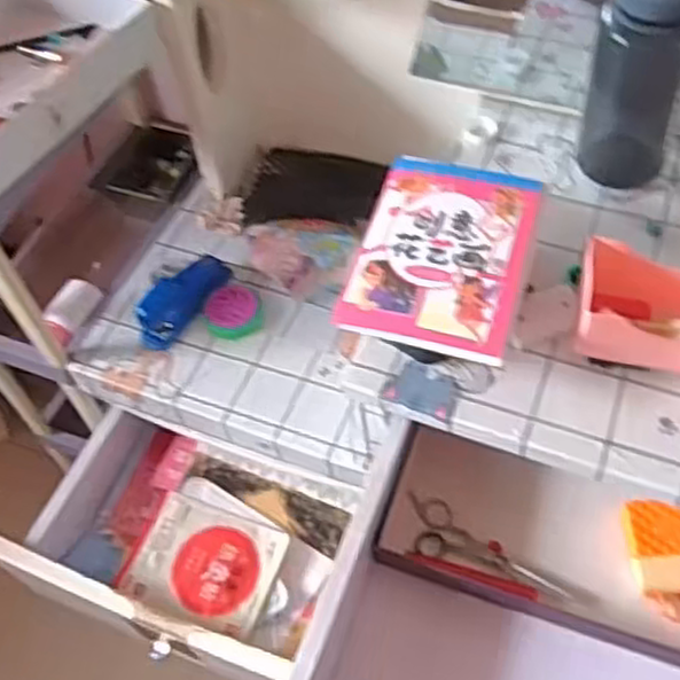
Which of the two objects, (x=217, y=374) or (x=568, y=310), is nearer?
(x=568, y=310)

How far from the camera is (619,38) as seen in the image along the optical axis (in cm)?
67.8

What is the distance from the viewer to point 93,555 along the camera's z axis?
1001mm

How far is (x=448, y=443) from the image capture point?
2.499ft

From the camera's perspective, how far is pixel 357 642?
0.71 meters

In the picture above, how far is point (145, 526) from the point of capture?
98.7cm

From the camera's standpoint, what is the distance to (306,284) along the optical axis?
0.97 metres

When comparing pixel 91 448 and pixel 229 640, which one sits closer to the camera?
pixel 229 640

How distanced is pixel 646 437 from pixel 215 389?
463 mm

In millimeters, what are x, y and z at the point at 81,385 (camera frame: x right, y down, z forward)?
(-293, 50, 967)

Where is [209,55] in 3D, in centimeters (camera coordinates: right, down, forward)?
(-15.4, -33.6, 96.2)

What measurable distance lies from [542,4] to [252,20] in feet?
1.17

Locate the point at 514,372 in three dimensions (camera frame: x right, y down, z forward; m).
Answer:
(0.144, 0.026, 0.680)

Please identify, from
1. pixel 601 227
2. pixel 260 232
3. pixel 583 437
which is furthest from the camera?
pixel 260 232

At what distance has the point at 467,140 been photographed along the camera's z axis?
2.760 ft

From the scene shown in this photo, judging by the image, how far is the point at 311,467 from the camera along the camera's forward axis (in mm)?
884

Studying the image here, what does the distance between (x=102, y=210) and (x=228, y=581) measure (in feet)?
1.64

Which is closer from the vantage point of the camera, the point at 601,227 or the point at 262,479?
the point at 601,227

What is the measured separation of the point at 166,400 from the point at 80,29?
41.7 cm

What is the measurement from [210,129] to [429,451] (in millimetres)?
478

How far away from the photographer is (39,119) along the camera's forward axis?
0.76 m

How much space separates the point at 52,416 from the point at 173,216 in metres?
0.37

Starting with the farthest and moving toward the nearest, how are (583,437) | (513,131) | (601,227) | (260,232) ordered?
(260,232), (513,131), (601,227), (583,437)
